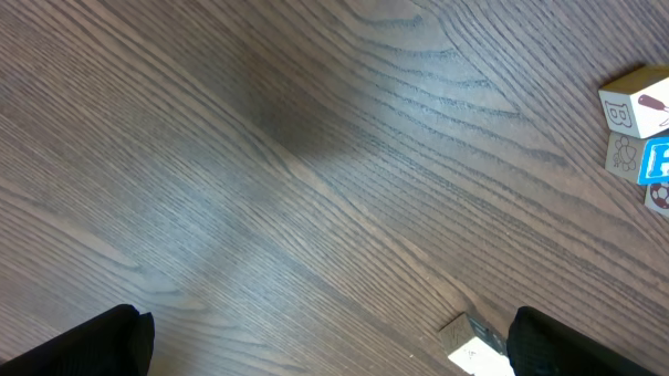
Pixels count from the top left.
Prompt: Which direction, left or right, aligns the end effector with the small cube seen at (x=636, y=95)?
Response: right

Prompt: Wrist camera view: which way, up or down, to aim the gripper at the small cube seen at (x=636, y=95)?
Response: up

Prompt: How far away does the small cube seen at (x=636, y=95) sit from the point where this was shot, in metres?
Response: 0.206

